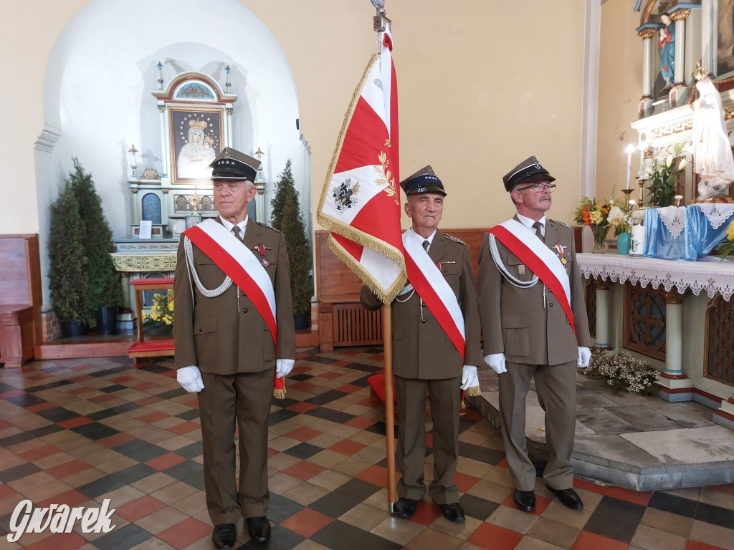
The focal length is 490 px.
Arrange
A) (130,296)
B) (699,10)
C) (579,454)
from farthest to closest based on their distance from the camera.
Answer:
(130,296) → (699,10) → (579,454)

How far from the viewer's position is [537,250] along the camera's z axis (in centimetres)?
237

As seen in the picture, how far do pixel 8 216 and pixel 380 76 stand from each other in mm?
5047

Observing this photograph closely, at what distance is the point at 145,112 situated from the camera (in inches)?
268

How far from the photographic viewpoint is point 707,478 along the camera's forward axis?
101 inches

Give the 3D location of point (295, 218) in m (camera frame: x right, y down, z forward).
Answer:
(-0.86, -0.68, 5.93)

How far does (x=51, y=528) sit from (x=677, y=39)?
18.3ft

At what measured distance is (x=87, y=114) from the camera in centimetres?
653

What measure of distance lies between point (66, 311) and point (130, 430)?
298 centimetres

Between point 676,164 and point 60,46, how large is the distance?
251 inches

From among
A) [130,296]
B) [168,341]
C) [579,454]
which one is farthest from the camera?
[130,296]

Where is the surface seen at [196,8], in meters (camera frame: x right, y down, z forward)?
(-2.22, -3.45, 6.40)

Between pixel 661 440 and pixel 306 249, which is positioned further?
pixel 306 249

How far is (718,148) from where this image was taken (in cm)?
367

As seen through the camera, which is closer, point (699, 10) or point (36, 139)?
point (699, 10)

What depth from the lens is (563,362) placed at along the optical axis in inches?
92.1

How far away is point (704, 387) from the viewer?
3.44 meters

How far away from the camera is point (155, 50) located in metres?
6.70

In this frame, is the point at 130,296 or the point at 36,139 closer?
the point at 36,139

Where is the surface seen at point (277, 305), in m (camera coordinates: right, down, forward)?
(-0.41, 0.14, 2.26)

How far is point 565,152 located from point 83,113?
20.1 ft

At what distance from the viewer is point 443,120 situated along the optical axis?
5.70 meters

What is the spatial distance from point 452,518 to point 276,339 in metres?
1.15
